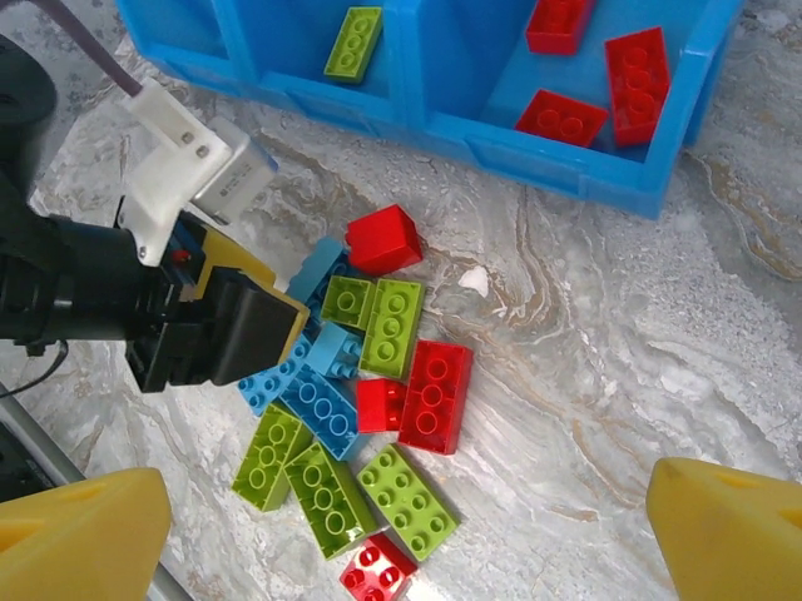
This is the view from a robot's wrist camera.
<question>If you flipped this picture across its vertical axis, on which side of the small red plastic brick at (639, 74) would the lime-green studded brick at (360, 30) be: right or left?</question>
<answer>right</answer>
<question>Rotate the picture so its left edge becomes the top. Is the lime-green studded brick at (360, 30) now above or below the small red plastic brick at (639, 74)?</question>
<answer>above</answer>
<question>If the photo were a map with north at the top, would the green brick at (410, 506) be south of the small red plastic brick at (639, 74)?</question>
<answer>yes</answer>
